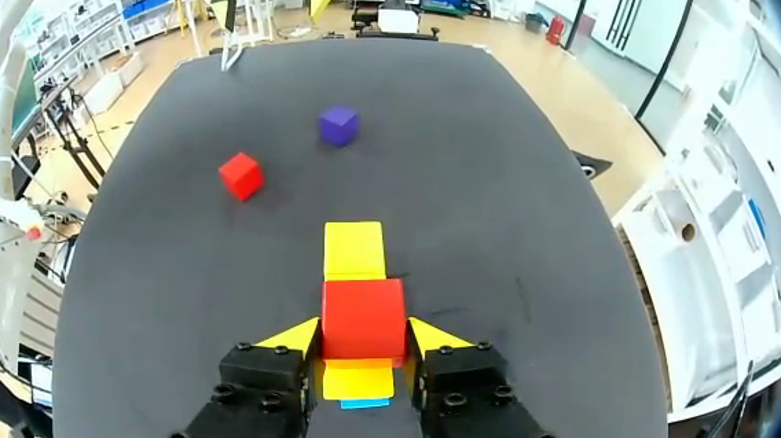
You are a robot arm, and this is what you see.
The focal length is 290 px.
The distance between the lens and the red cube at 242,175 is 25.0 centimetres.
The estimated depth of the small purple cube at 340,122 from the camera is 29.8 centimetres.
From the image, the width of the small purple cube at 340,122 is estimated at 4.1 centimetres.
